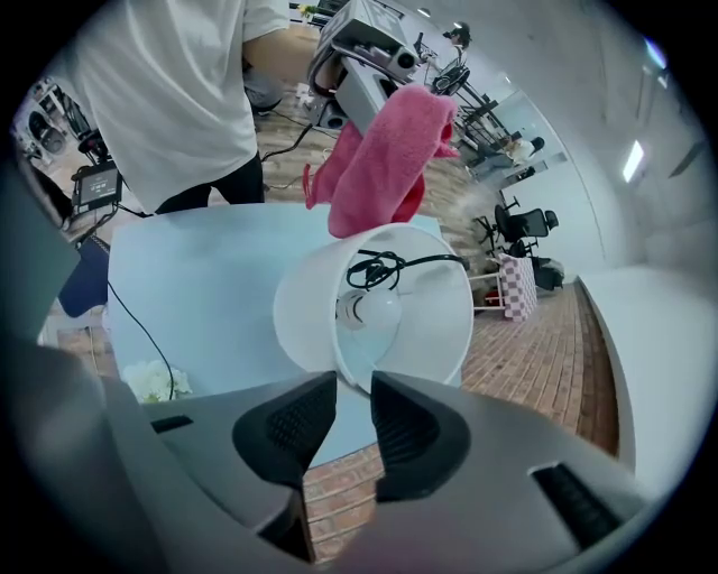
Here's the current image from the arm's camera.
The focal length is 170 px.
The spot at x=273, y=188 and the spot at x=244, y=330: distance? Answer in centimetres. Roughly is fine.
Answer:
roughly 123 centimetres
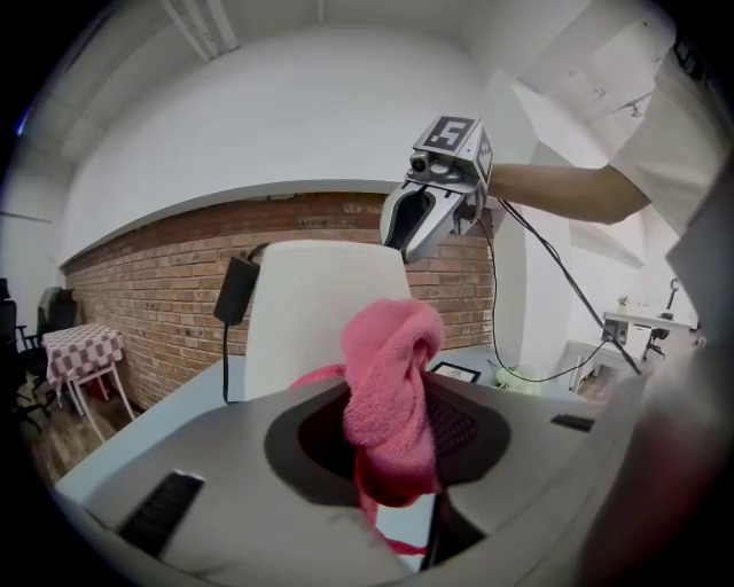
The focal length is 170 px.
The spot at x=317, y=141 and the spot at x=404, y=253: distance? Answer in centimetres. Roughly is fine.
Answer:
roughly 63 centimetres
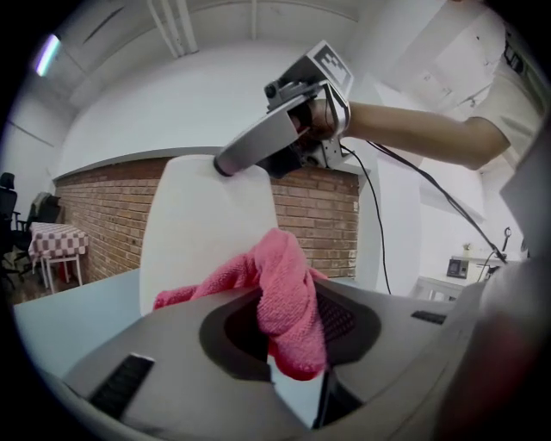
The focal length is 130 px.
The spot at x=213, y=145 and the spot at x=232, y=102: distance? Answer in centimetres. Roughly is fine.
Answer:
roughly 32 centimetres
